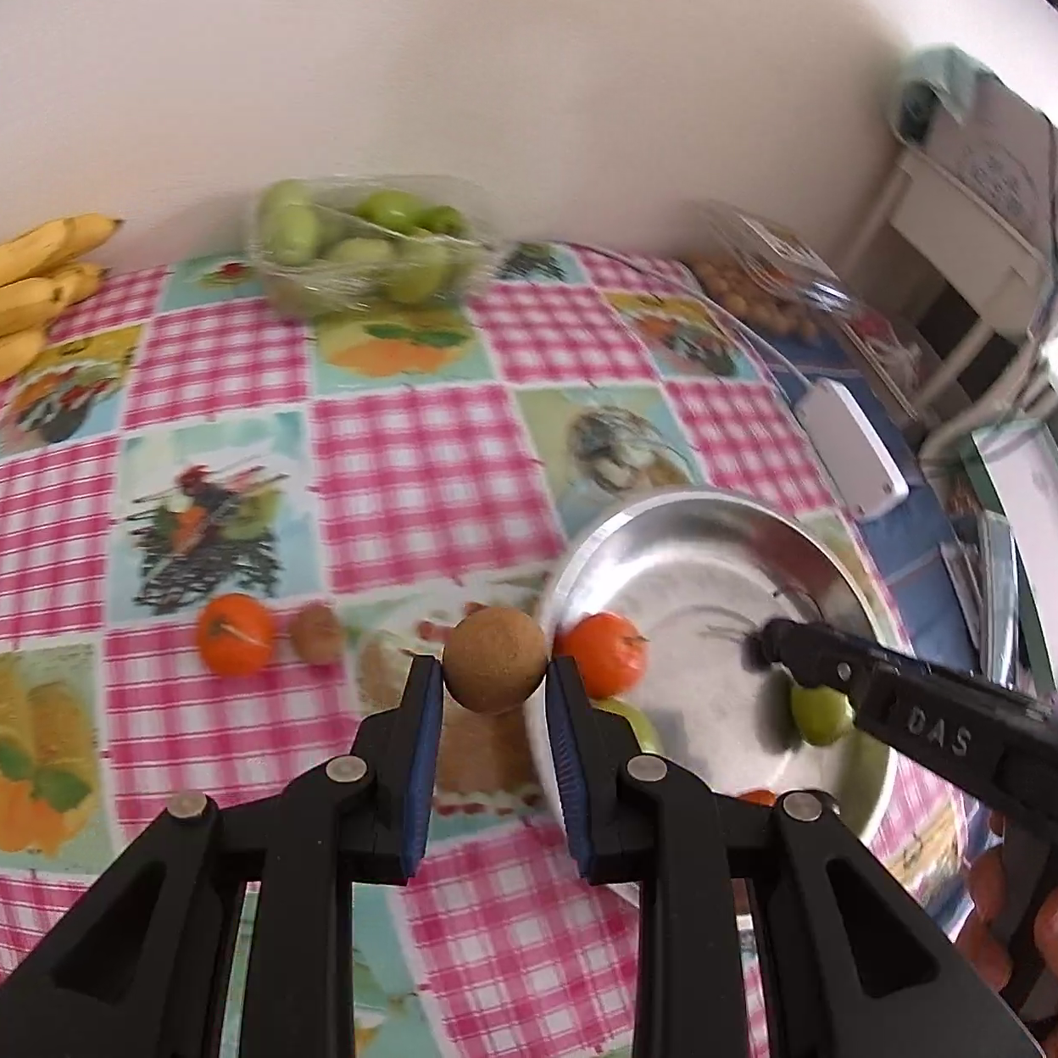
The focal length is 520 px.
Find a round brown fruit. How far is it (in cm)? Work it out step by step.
Position in the image: (494, 658)
Opposite edges: (485, 607), (504, 711)
Size in pixels = √((504 − 485)² + (711 − 607)²) = 106 px
Actual size ≈ 2.6 cm
Depth = focal length × actual size ÷ size in pixels = 520 × 2.6 ÷ 106 = 12.8 cm
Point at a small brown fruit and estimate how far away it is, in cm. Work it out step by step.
Position in the image: (314, 632)
Opposite edges: (308, 604), (324, 666)
Size in pixels = √((324 − 308)² + (666 − 604)²) = 64 px
Actual size ≈ 2.8 cm
Depth = focal length × actual size ÷ size in pixels = 520 × 2.8 ÷ 64 = 22.8 cm
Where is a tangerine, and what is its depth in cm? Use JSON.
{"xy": [236, 635], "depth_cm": 19.2}
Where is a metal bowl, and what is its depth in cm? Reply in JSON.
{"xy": [702, 550], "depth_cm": 28.9}
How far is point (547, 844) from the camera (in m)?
0.203
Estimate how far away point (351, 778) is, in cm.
7.2
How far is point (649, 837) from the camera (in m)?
0.064
